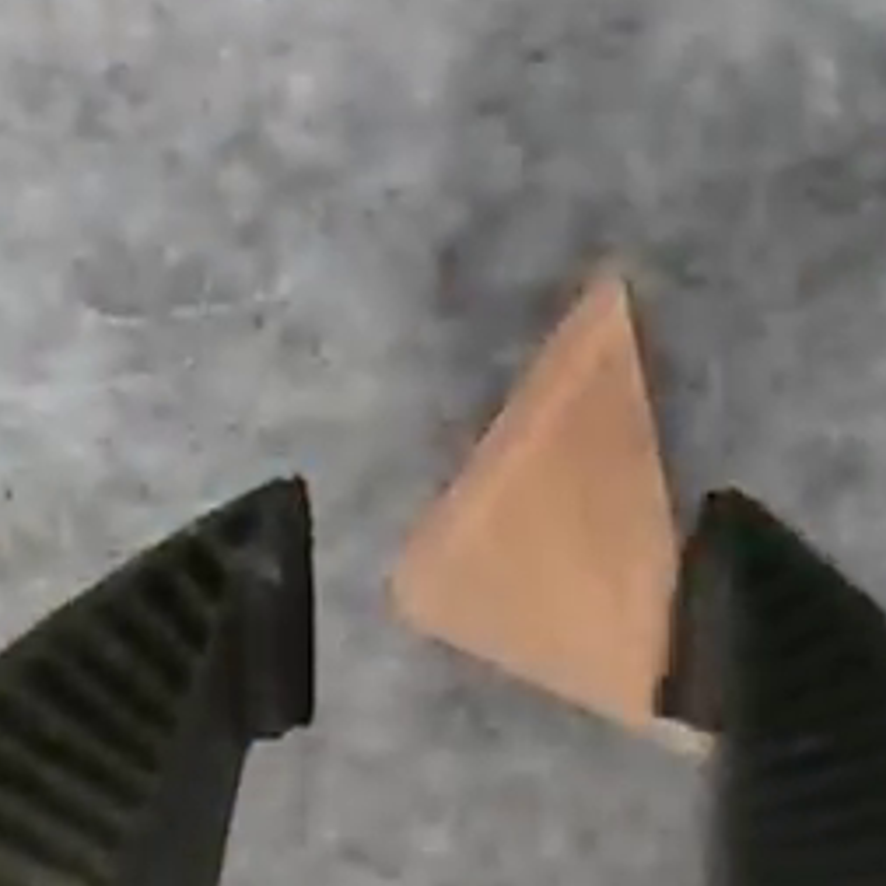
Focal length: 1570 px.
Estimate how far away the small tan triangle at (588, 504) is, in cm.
13.6
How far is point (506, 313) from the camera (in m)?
0.134
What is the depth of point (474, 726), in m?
0.149
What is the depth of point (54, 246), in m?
0.131
